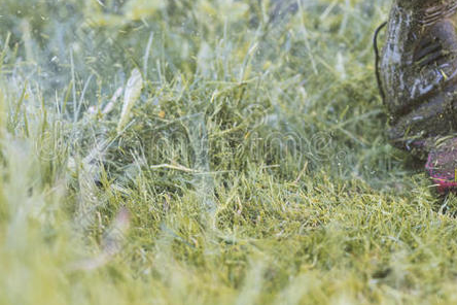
In this picture, how far from the camera is the black cable at (378, 62)?
Answer:
Approximately 27.1 in
